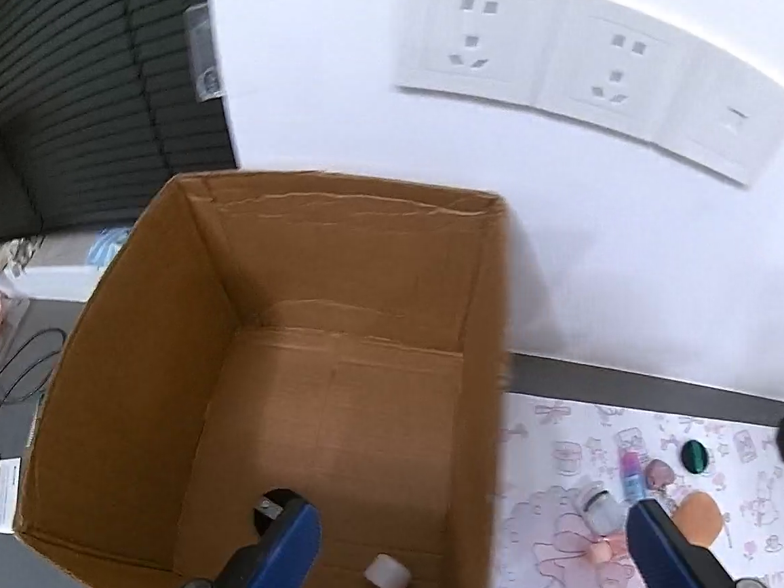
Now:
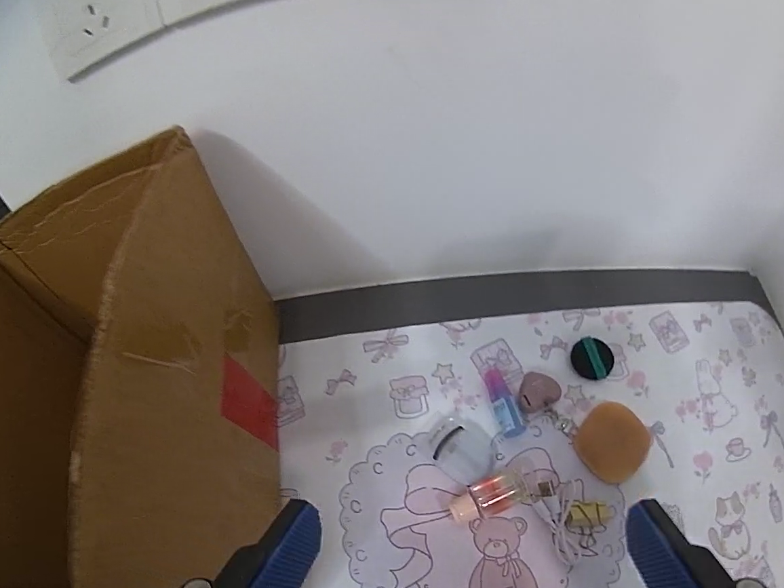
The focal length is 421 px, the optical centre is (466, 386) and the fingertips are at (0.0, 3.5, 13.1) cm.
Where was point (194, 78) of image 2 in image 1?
[526, 159]
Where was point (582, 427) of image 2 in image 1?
[680, 506]
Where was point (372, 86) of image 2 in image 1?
[644, 228]
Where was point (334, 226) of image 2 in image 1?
[549, 307]
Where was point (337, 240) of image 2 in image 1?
[543, 318]
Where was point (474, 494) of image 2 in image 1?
[608, 544]
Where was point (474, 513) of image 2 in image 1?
[604, 558]
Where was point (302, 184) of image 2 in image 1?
[549, 271]
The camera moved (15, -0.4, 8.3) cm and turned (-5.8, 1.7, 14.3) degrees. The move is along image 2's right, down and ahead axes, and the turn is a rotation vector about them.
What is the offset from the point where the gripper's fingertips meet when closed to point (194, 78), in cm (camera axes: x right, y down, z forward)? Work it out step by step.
Same point in image 1: (526, 159)
Lens distortion: too large to triangulate
Estimated depth ≈ 15.2 cm
Right of the camera ≈ -15.6 cm
Down from the camera ≈ -17.7 cm
Offset = (right, down, depth) - fingertips = (-15.6, -17.7, 15.2) - (0.0, 3.5, 13.1) = (-15.6, -21.2, 2.1) cm
Between the fingers? no
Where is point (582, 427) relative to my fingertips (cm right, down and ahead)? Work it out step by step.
Same point in image 1: (680, 506)
Lens distortion: too large to triangulate
Estimated depth ≈ 33.8 cm
Right of the camera ≈ 9.6 cm
Down from the camera ≈ 3.4 cm
Offset = (right, down, depth) - fingertips = (9.6, 3.4, 33.8) - (0.0, 3.5, 13.1) = (9.6, -0.1, 20.7) cm
Between the fingers? no
